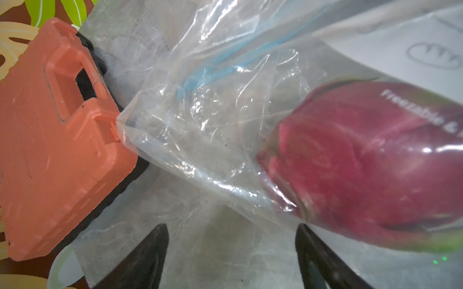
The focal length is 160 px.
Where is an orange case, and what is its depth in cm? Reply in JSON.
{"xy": [66, 160], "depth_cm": 18.0}
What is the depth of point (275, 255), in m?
0.153
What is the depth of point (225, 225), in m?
0.172
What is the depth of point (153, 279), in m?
0.080
